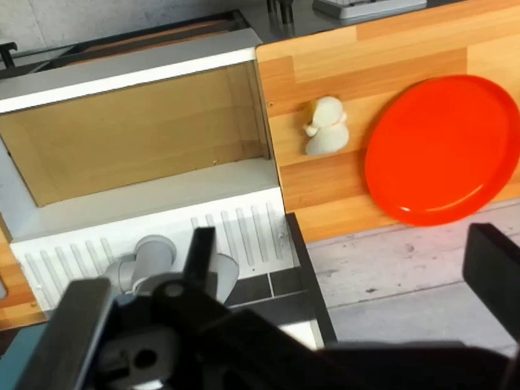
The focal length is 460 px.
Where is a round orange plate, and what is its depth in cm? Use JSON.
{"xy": [443, 149], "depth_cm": 54.6}
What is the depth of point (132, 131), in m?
0.584
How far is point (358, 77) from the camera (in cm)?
49.5
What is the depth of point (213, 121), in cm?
59.0
